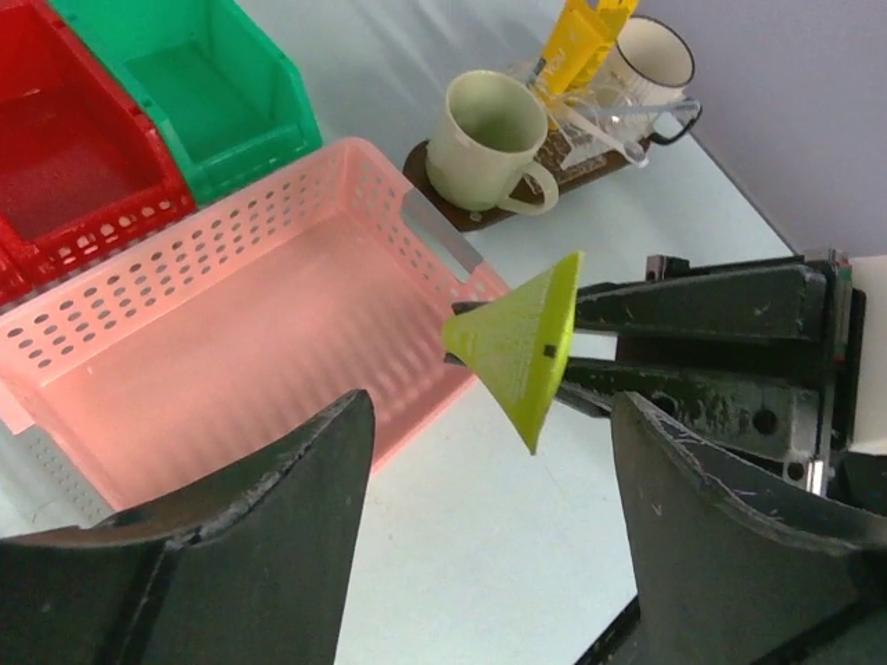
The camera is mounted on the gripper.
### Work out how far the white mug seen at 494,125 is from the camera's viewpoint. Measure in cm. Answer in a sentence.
From where the picture was taken, the white mug seen at 494,125 is about 52.8cm away.

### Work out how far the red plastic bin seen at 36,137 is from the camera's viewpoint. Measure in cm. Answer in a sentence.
From where the picture was taken, the red plastic bin seen at 36,137 is about 46.9cm away.

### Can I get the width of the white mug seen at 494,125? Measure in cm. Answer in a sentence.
Width-wise, the white mug seen at 494,125 comes in at 9.3cm.

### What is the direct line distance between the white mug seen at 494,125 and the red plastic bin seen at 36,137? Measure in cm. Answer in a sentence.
The segment joining the white mug seen at 494,125 and the red plastic bin seen at 36,137 has a length of 36.9cm.

